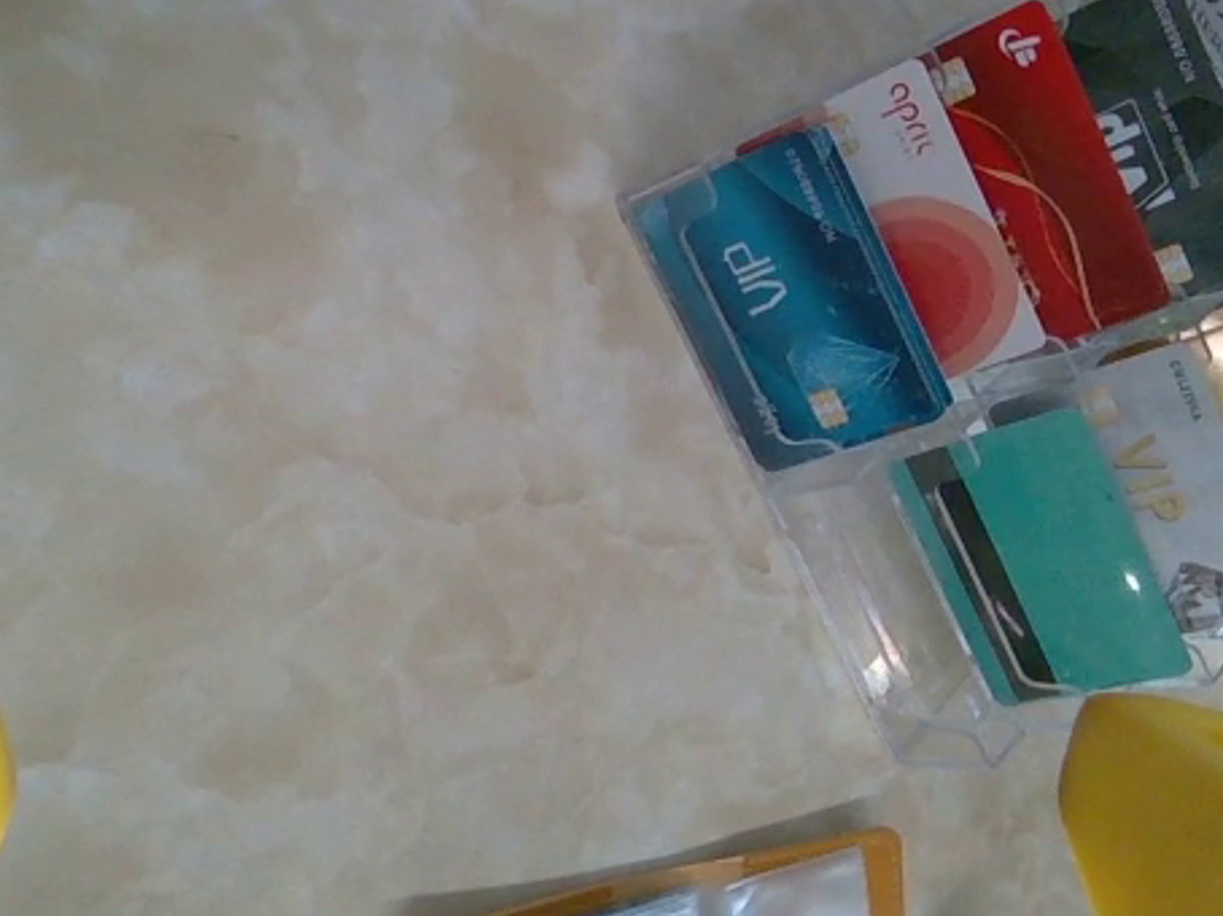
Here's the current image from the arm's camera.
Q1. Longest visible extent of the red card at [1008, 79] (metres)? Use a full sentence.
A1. Measured end to end, the red card at [1008, 79] is approximately 0.088 metres.

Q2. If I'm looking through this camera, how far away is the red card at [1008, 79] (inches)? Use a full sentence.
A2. The red card at [1008, 79] sits 10.9 inches from the camera.

